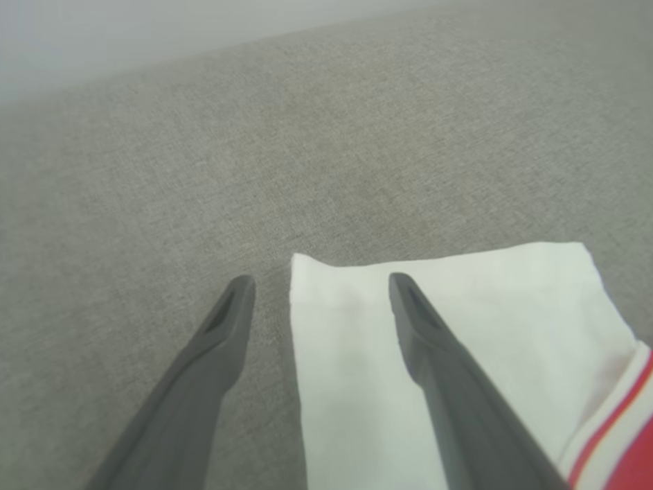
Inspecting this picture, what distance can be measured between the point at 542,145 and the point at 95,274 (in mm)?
237

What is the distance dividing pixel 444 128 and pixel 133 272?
17.3cm

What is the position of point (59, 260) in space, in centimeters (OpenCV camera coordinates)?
(-9.5, 0.5, 11.8)

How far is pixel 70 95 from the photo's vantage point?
0.152 meters

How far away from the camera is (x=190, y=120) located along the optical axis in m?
0.159

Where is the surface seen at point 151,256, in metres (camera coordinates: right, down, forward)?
(-0.065, 0.004, 0.126)

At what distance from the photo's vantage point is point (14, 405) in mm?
95

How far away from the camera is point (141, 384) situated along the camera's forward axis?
0.105 meters

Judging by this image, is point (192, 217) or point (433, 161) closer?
point (192, 217)

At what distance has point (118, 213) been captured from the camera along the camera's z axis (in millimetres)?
131

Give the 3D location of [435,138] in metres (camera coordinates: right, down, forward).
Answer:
(0.060, -0.059, 0.188)

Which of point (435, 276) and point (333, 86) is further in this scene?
point (333, 86)

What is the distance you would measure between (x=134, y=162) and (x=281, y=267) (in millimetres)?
78

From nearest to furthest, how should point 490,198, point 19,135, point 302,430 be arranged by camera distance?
point 302,430, point 19,135, point 490,198

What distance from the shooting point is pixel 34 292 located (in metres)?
0.111

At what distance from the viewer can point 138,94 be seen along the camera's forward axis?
0.524ft

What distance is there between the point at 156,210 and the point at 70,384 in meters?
0.068

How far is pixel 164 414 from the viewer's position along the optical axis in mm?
60

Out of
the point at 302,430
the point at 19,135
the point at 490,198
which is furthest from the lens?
the point at 490,198

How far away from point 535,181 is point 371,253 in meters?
0.112

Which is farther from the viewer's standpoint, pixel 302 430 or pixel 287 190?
pixel 287 190

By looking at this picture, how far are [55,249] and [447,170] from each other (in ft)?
0.581

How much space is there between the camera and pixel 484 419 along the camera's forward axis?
2.34 inches
